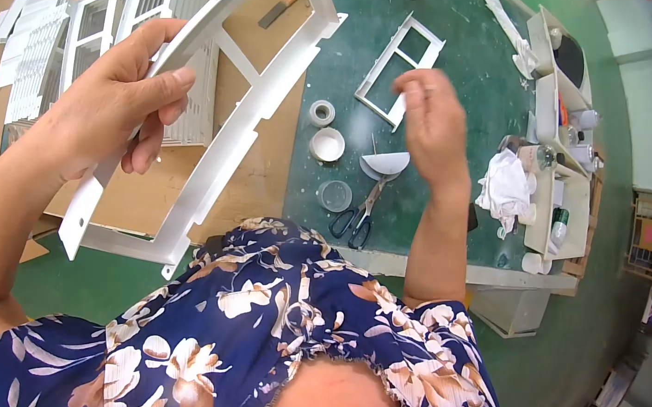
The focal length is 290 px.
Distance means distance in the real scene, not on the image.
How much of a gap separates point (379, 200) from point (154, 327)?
53.8 cm

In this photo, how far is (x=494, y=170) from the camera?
70.2 centimetres

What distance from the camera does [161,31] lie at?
132mm

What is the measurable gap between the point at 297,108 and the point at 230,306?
467 millimetres

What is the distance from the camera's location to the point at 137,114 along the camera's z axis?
12.2 centimetres

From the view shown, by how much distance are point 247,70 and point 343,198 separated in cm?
39.6

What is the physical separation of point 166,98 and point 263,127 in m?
0.437

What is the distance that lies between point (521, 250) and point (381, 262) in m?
0.566

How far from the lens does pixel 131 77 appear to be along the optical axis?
12.1 centimetres

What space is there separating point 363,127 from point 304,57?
38.1 cm

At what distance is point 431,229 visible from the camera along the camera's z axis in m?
0.305

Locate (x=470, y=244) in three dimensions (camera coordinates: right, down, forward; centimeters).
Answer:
(41.5, 10.8, 72.8)

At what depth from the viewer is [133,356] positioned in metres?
0.146

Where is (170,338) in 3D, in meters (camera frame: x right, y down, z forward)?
(-0.114, 0.102, 0.173)

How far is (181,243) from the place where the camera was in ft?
0.759

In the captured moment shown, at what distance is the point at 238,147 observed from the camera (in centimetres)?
24.5

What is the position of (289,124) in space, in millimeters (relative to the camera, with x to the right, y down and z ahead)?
(-74, -168, 582)

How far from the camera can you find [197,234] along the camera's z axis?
0.552 meters
